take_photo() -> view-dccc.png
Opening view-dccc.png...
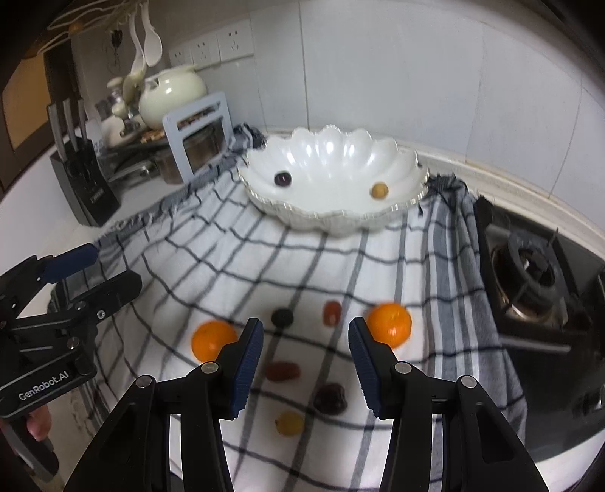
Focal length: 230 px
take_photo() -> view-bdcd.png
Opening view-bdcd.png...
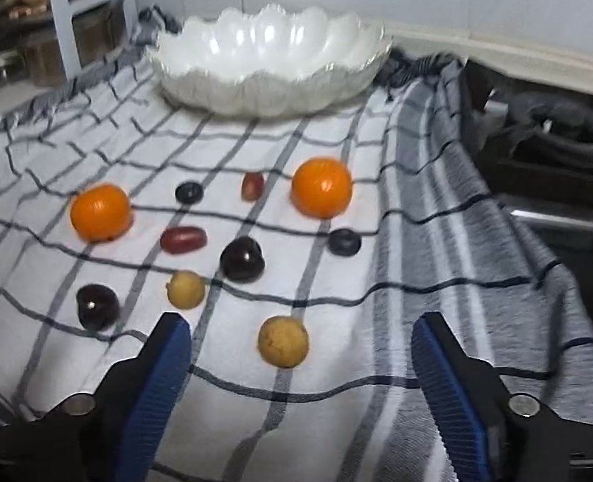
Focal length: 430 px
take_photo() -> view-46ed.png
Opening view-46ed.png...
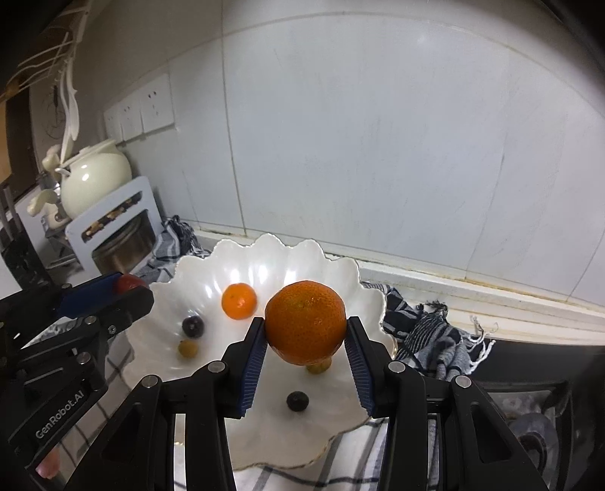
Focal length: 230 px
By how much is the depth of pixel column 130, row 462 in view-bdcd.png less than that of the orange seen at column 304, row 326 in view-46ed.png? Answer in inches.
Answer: 1.3 inches
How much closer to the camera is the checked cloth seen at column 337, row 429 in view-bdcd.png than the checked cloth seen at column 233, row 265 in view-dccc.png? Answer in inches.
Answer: 3.6 inches
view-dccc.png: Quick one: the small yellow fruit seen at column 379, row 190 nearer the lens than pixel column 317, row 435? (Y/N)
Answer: N
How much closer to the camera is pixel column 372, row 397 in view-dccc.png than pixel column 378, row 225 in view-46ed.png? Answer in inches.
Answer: 8.1 inches
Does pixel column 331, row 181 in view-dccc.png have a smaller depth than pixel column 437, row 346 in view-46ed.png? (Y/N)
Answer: N
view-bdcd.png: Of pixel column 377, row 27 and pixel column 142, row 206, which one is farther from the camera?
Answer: pixel column 377, row 27
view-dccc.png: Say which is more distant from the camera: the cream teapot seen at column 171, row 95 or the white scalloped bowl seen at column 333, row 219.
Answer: the cream teapot
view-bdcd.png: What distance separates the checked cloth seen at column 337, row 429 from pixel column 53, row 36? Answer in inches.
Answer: 23.5 inches
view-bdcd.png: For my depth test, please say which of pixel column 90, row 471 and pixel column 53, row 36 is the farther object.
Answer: pixel column 53, row 36
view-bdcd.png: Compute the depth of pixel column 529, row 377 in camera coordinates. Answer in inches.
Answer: 7.7 inches
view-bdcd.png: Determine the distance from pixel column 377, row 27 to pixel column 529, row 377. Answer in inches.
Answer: 17.1 inches
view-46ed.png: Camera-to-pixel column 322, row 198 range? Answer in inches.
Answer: 11.1 inches
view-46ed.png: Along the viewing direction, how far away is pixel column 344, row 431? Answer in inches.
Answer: 5.4 inches
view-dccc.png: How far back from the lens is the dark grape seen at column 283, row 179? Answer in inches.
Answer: 14.2 inches
